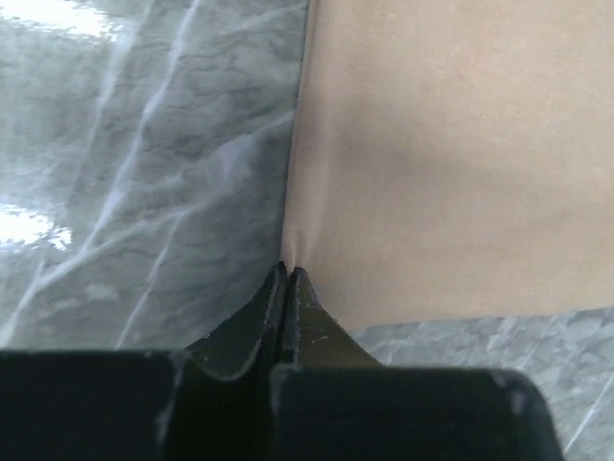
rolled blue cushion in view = False
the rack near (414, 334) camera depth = No rack in this image
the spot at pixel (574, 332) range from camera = 228 millimeters
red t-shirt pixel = Can't see any red t-shirt
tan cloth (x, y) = (480, 119)
